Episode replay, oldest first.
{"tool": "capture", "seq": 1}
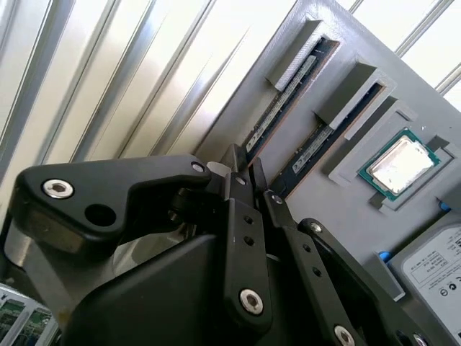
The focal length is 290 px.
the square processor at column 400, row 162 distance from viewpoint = 6.7 inches
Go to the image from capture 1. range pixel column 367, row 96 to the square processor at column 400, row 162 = 2.2 inches
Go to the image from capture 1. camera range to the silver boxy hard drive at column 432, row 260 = 7.5 inches
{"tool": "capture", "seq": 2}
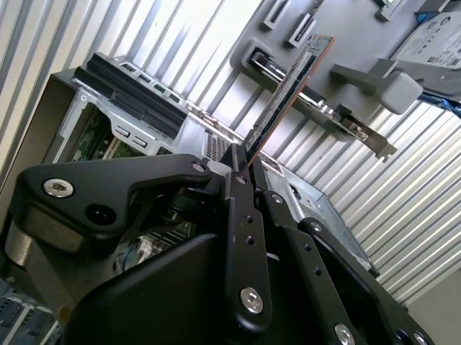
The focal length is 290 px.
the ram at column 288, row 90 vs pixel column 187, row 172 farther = The ram at column 288, row 90
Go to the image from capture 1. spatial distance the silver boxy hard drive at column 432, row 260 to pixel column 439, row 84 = 4.5 inches
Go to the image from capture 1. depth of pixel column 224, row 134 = 6.8 inches
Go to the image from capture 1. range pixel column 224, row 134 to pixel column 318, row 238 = 3.4 inches
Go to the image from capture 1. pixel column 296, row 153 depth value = 6.9 inches
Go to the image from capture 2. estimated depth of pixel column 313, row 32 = 13.5 inches
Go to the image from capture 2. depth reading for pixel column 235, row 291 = 2.5 inches
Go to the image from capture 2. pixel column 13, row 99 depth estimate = 14.4 inches
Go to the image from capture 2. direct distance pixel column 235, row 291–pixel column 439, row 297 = 26.7 inches
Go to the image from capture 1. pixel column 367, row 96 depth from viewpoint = 5.6 inches
